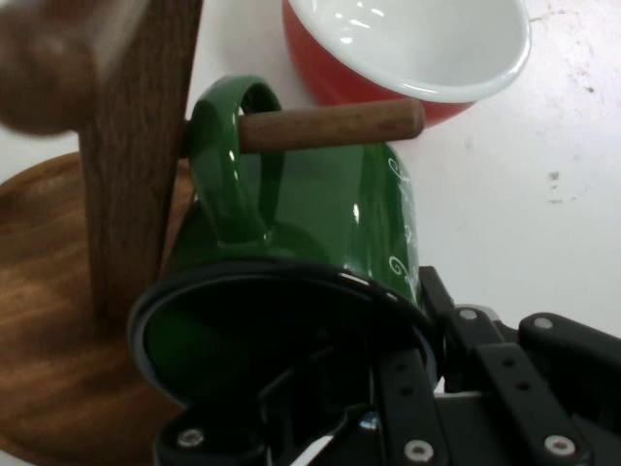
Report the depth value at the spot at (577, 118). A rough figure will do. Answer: 42 centimetres
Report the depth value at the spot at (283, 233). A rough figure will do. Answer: 14 centimetres
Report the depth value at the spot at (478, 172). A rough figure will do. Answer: 37 centimetres
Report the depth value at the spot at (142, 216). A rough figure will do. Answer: 18 centimetres
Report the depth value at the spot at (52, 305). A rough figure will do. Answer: 25 centimetres
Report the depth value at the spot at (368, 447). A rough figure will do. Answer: 11 centimetres
